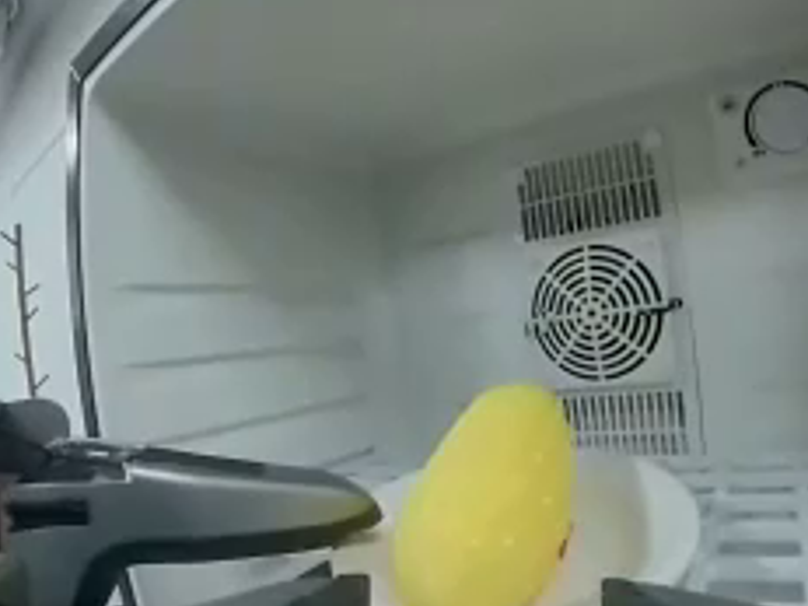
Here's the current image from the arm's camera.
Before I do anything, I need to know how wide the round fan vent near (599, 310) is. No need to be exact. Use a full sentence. The round fan vent near (599, 310) is approximately 8 centimetres in width.
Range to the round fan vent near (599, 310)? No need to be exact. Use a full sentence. The distance from the camera to the round fan vent near (599, 310) is 31 centimetres.
